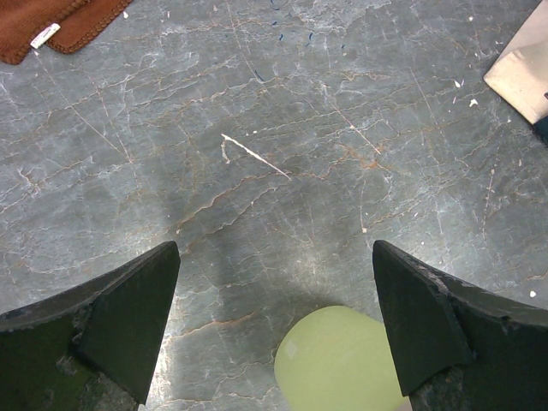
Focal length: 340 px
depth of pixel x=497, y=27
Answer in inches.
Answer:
13.7
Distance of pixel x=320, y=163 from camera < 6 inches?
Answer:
Nope
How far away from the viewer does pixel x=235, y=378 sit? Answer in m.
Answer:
0.263
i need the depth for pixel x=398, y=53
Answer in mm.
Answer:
319
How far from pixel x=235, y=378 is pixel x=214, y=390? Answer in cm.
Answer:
1.7
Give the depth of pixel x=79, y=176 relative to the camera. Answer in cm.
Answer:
25.0
